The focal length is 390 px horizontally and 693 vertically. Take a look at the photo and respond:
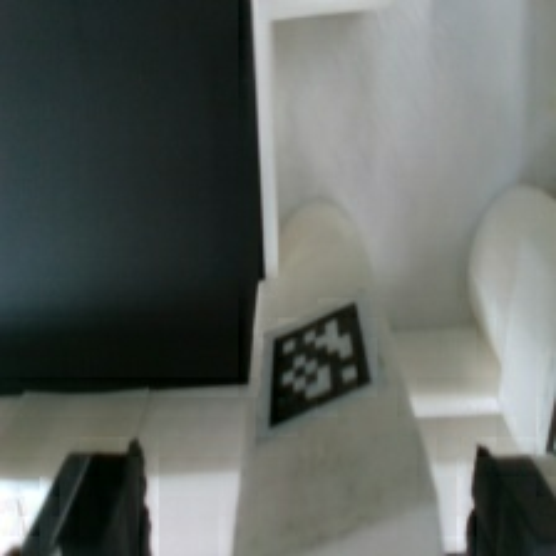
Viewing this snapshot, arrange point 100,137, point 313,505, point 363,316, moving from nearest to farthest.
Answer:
point 313,505, point 363,316, point 100,137

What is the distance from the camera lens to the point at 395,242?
0.137m

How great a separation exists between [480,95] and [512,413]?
0.184 ft

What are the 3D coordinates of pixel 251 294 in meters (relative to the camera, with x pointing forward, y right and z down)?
(0.143, -0.011, 0.004)

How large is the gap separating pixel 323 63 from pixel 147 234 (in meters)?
0.069

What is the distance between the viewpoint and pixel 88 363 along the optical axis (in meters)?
0.151

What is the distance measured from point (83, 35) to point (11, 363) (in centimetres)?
7.9

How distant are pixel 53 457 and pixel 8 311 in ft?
0.130

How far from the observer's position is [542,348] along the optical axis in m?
0.104

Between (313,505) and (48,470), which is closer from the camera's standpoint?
(313,505)

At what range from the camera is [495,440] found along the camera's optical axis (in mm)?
123

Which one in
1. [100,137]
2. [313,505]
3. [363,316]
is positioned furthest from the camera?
[100,137]

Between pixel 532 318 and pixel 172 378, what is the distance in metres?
0.120

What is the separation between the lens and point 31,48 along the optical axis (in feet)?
0.415

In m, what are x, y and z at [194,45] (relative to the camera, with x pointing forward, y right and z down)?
(0.125, -0.028, -0.041)

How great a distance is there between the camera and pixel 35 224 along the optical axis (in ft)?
0.457

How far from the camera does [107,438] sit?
0.407 feet

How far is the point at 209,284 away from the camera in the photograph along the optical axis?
14.3cm

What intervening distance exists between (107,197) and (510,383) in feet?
0.440

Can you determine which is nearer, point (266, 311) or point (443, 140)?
point (266, 311)

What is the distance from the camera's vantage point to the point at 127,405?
147 mm

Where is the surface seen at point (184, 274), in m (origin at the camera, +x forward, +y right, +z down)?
(0.142, -0.035, 0.000)

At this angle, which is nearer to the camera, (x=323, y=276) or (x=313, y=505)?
(x=313, y=505)
